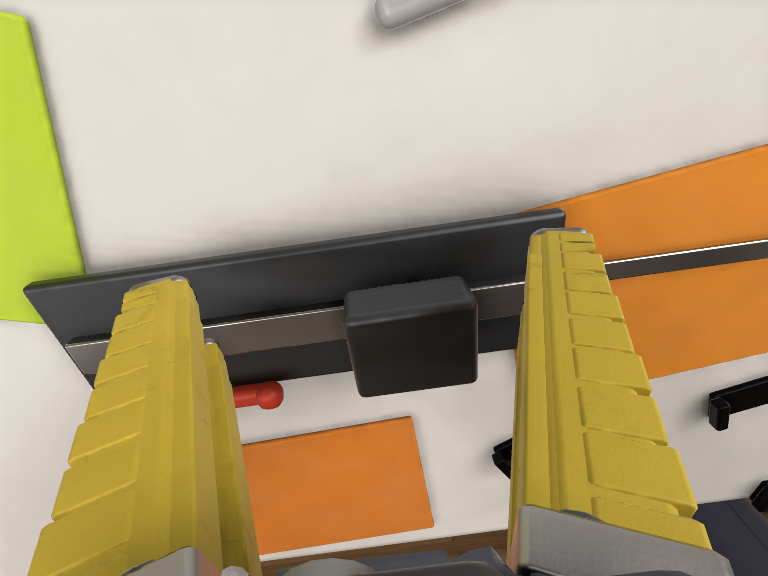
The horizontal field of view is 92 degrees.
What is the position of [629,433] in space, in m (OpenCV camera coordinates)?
(0.042, 0.025, 0.063)

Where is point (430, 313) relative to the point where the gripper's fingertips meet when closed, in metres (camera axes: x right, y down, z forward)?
(0.026, 0.006, 0.001)

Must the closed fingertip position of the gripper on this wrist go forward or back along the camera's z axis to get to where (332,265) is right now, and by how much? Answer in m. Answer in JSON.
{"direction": "forward", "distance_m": 0.030}

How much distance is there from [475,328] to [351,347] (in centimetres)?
5.2

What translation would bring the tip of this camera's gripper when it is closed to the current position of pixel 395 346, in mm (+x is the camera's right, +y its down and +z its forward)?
(12, 20, 8)

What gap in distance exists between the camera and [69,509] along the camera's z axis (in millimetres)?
63

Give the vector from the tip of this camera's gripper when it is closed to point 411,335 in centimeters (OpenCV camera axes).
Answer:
(1.9, 1.5, 0.5)

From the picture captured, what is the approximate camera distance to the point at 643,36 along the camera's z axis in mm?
149

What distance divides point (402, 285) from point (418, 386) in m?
0.05

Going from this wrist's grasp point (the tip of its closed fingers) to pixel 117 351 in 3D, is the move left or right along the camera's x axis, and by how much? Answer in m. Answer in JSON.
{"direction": "left", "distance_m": 0.063}

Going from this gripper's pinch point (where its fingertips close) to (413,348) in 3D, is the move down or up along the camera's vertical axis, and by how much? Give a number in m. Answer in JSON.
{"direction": "down", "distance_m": 0.021}

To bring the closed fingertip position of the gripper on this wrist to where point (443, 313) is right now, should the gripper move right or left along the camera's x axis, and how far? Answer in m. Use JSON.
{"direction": "right", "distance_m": 0.031}

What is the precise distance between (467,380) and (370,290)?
0.06 meters

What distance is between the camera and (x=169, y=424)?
0.253ft

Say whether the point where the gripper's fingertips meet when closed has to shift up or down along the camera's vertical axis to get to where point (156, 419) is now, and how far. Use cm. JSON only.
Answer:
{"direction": "down", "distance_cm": 2.3}

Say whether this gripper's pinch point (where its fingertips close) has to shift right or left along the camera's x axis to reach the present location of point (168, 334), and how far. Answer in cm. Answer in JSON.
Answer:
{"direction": "left", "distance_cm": 5.3}

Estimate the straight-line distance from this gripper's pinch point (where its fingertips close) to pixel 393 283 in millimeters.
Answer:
39

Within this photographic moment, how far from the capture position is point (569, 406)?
0.227ft

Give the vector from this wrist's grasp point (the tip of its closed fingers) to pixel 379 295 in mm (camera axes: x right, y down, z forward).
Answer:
(5, -1, 13)

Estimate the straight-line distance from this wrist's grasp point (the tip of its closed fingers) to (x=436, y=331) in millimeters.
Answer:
32
